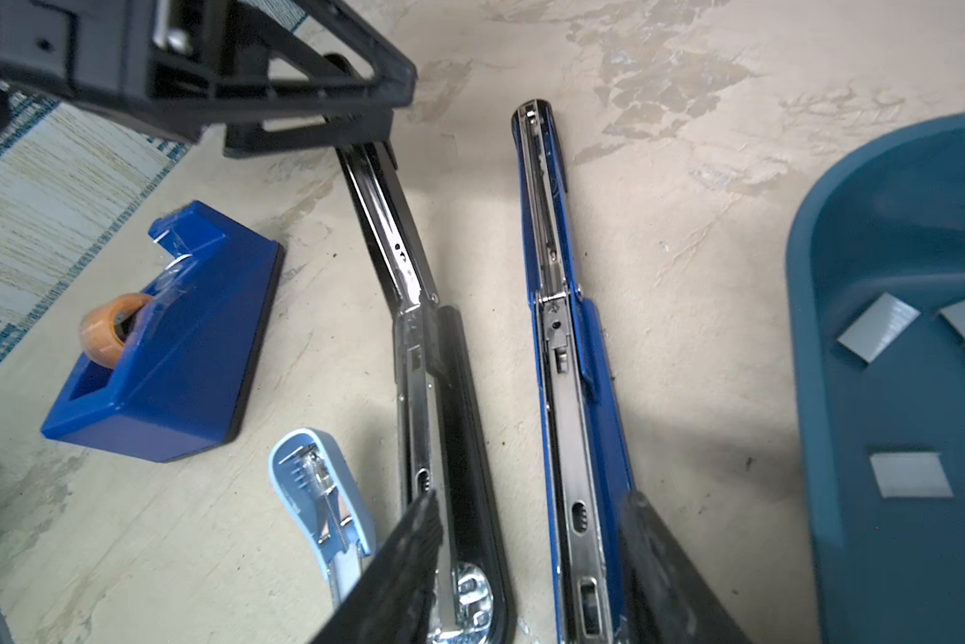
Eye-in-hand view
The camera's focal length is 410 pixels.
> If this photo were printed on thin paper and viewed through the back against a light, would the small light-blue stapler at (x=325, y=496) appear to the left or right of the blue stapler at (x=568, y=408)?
right
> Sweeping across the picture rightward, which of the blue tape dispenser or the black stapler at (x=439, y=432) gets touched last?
the black stapler
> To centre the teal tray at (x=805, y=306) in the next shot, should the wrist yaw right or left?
right
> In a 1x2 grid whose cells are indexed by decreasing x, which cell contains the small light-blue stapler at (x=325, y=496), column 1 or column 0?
column 1
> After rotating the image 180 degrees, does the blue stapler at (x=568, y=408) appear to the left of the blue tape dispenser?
yes
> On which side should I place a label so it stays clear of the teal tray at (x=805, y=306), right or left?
left
